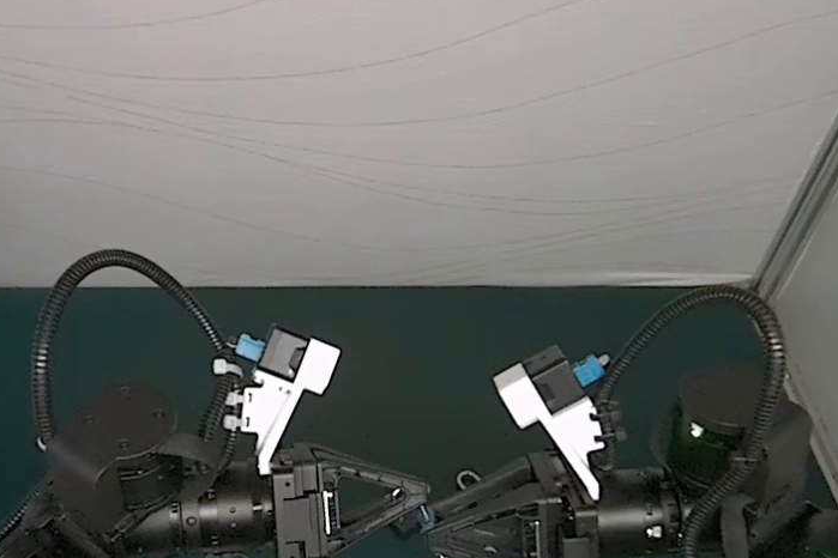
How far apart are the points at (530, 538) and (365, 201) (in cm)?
70.1
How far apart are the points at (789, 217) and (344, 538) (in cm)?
93.2
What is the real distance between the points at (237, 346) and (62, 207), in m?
0.689
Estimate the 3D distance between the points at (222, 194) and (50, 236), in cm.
24.0
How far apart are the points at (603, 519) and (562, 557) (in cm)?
3.5
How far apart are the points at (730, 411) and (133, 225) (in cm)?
86.0
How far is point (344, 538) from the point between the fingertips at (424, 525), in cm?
6.6
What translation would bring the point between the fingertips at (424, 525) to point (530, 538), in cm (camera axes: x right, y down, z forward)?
6.4, 0.3, -2.9
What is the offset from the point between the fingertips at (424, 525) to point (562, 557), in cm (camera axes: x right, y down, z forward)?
8.2, 1.4, -3.7
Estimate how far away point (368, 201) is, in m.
1.169
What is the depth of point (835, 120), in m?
1.075
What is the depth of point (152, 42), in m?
0.980
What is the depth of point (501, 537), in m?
0.601
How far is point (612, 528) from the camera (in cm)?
54.7
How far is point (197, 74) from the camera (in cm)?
100.4
